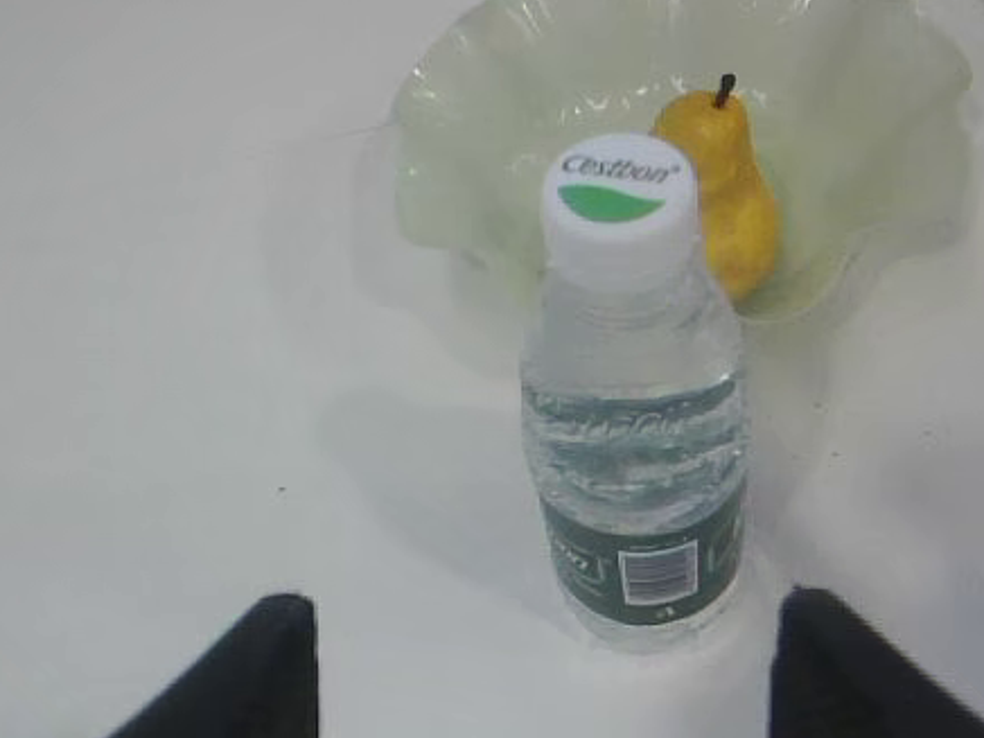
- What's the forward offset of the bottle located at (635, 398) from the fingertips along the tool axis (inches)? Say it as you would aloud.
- five inches
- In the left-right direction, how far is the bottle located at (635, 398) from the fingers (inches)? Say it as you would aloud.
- one inch to the right
